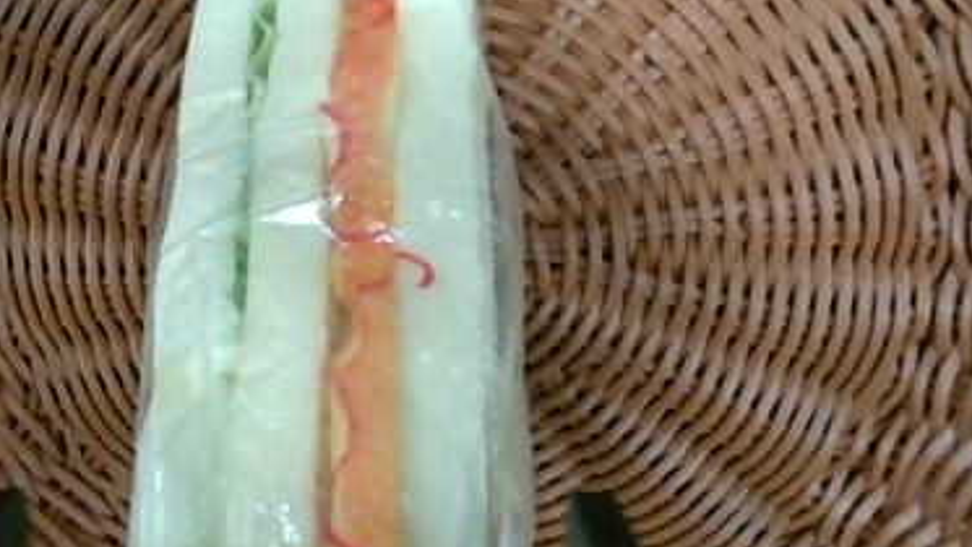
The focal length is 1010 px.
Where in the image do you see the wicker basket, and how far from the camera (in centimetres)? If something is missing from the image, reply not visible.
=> (790, 76), 20.6 cm
